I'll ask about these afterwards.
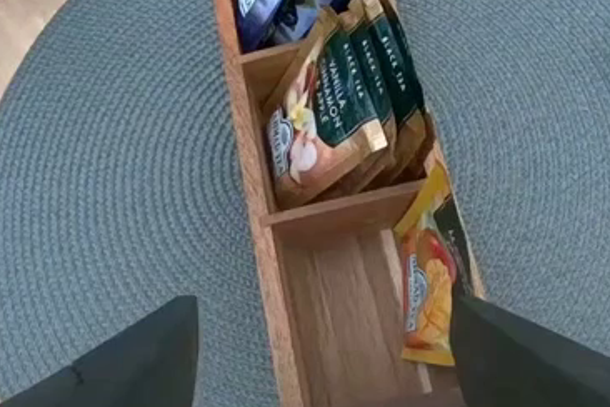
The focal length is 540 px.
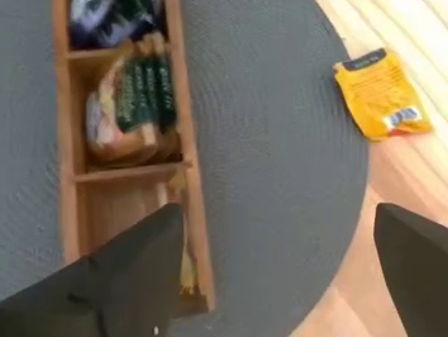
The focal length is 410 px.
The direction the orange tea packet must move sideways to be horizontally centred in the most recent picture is left.
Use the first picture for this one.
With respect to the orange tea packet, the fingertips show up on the left side of the frame.
